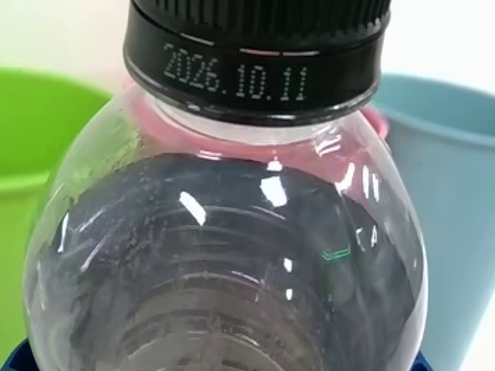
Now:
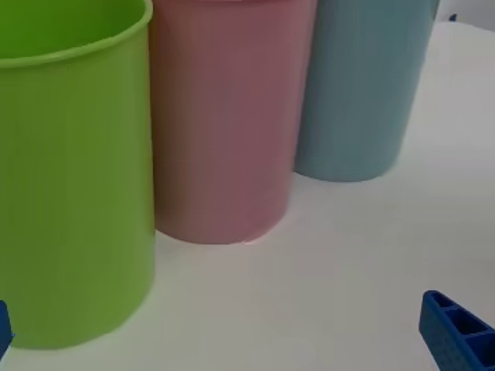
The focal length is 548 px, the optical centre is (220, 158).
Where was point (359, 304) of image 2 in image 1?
out of view
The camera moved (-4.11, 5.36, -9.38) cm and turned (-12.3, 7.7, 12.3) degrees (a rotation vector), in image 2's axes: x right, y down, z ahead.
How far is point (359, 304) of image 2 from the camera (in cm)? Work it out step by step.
Same point in image 1: out of view, so can't triangulate
Depth by eye ≈ 42.4 cm
